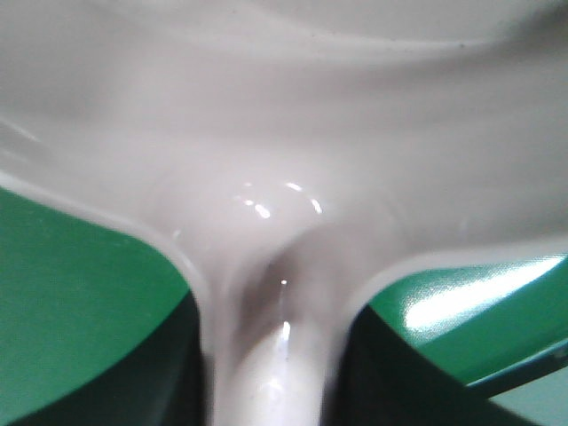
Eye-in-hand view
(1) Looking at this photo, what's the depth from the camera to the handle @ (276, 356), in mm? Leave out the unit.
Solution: 95
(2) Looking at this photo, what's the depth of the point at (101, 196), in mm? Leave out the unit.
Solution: 141
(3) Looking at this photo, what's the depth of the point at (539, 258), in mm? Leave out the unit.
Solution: 156
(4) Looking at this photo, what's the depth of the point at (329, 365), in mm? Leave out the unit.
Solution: 93
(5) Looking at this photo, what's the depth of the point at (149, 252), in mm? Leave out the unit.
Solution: 163
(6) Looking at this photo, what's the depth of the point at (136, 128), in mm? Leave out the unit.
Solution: 137
